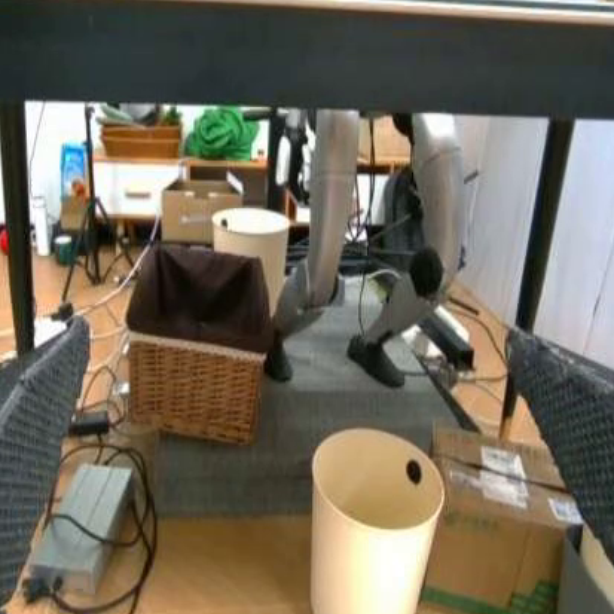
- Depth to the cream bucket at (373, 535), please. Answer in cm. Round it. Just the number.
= 74
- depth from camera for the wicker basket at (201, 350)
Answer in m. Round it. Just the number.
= 1.06
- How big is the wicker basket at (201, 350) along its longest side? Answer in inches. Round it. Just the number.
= 12
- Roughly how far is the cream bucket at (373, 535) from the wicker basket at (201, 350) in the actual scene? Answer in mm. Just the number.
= 477
